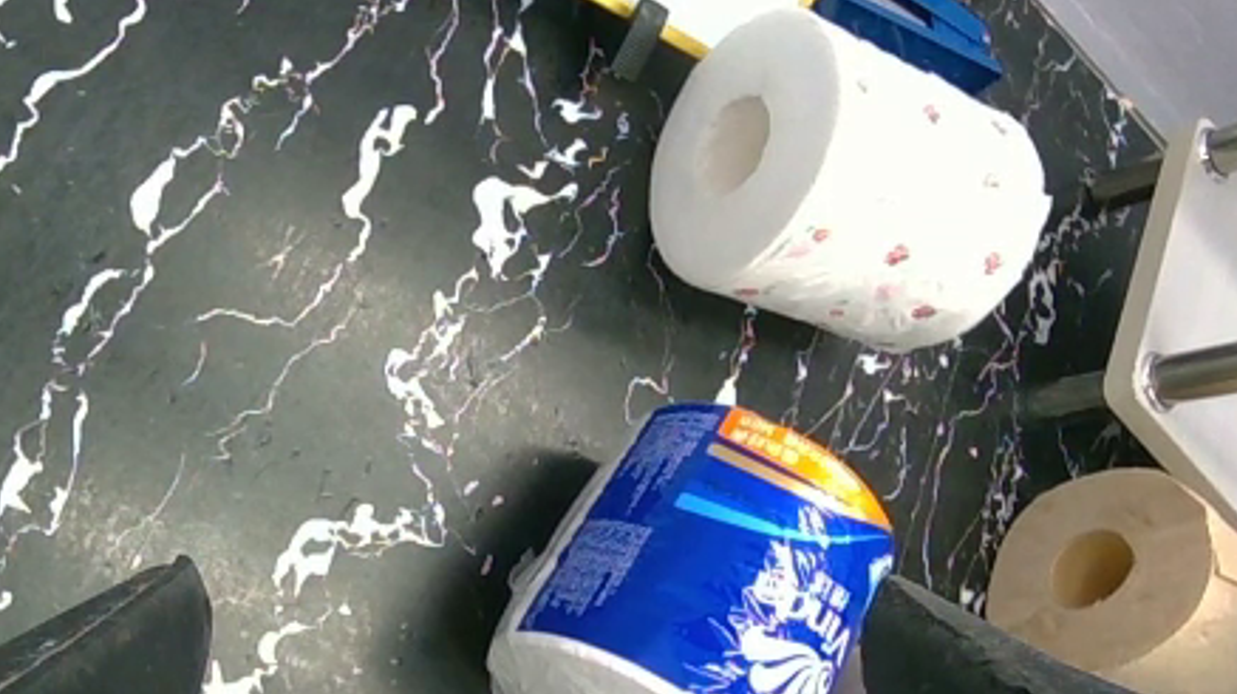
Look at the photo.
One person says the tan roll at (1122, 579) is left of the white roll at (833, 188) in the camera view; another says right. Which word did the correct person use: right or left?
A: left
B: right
B: right
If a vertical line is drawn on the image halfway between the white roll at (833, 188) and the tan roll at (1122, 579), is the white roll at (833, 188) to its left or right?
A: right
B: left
B: left
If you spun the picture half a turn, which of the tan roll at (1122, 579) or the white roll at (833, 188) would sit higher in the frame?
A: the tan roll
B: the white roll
A: the tan roll
